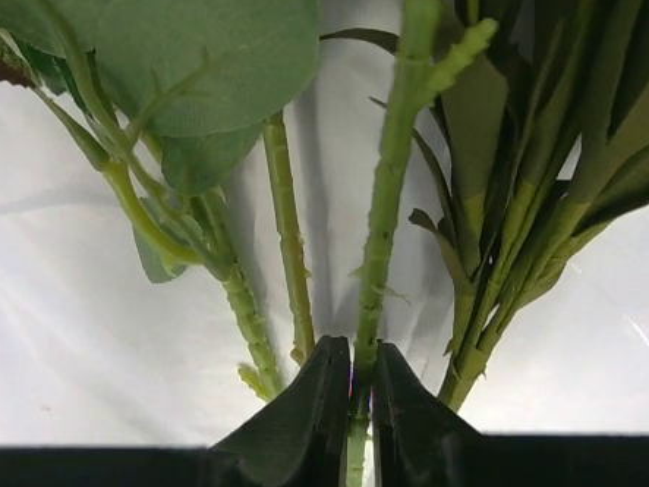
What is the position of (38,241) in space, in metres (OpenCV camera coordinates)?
(-0.072, 0.000, 0.152)

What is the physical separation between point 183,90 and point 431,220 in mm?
56

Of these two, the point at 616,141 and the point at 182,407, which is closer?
the point at 616,141

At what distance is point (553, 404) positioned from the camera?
0.502ft

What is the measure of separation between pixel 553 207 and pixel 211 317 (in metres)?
0.095

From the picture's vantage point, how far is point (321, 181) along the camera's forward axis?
0.130m

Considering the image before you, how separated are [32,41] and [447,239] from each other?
0.079 meters

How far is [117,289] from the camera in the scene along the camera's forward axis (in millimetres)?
157

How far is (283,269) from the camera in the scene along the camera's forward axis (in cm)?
14.4

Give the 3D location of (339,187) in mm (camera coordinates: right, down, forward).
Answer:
(3, -12, 130)

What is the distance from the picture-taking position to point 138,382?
6.88 inches

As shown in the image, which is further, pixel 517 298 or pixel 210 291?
pixel 210 291

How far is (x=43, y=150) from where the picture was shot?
0.138 metres

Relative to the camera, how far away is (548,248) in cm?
10.2

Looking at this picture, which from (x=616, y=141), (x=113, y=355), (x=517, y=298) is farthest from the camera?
(x=113, y=355)

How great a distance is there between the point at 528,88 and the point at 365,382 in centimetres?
7.2

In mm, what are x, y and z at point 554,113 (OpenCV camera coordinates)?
(36, -20, 89)

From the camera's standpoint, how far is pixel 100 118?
103 mm

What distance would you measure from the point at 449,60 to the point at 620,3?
0.024m

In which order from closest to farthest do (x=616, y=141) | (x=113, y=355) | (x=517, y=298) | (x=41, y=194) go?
(x=616, y=141) → (x=517, y=298) → (x=41, y=194) → (x=113, y=355)

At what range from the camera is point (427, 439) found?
3.19 inches

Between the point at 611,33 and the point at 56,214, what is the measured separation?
0.421 ft
